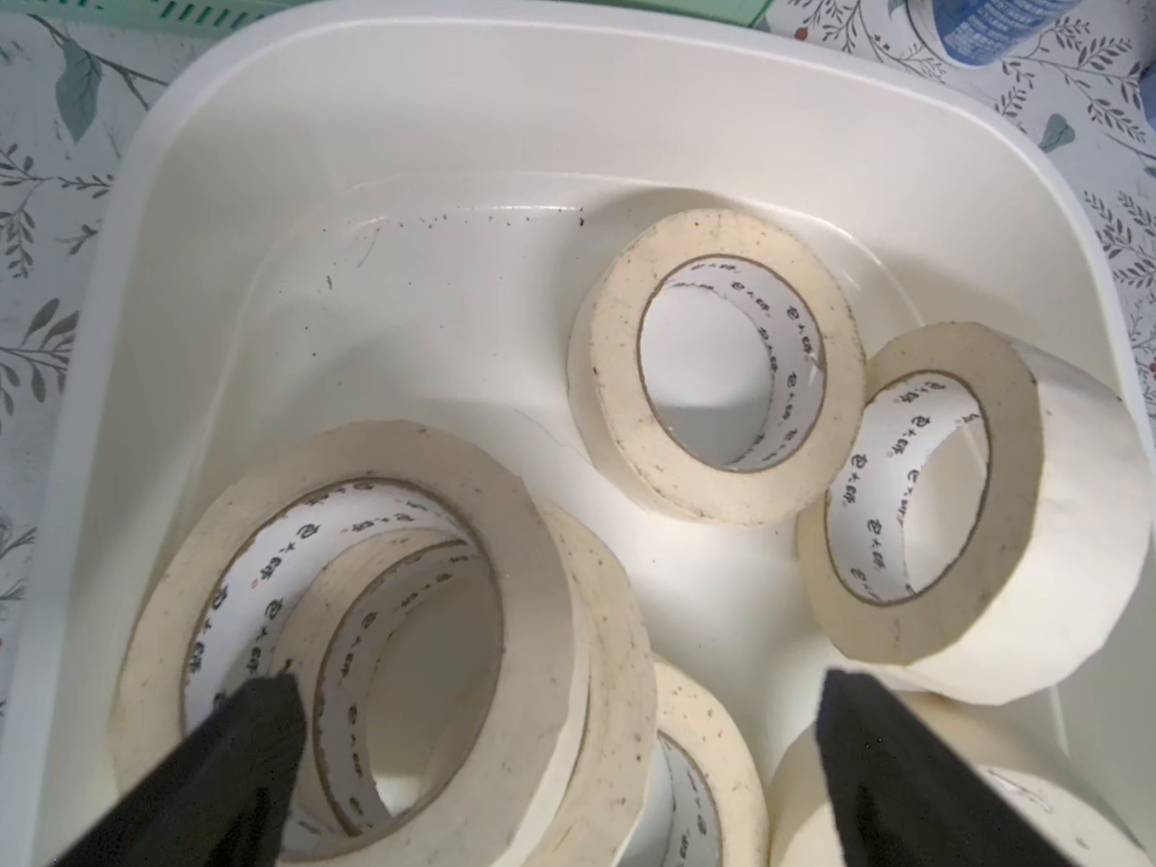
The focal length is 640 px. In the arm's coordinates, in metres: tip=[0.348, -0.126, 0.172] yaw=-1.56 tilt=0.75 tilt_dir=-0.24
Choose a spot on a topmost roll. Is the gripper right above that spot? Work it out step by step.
Topmost roll: pixel (542, 594)
Where the gripper would land: (493, 638)
Offset right in the picture ≈ 0.012 m
Offset up in the picture ≈ 0.009 m
Picture right, in the arm's axes = (cos(yaw), sin(yaw)) = (cos(-1.56), sin(-1.56)) = (0.011, -1.000)
Picture up, in the arm's axes = (-sin(yaw), cos(yaw)) = (1.000, 0.011)
Move = offset right · picture right + offset up · picture up = 0.012 · (0.011, -1.000) + 0.009 · (1.000, 0.011) = (0.009, -0.012) m
Target = tip + move = (0.348, -0.126) + (0.009, -0.012) = (0.357, -0.138) m
Length of the move = √(0.009² + (-0.012)²) = 0.015 m
Lined up (within 0.02 m)? 0.015 < 0.02, so yes
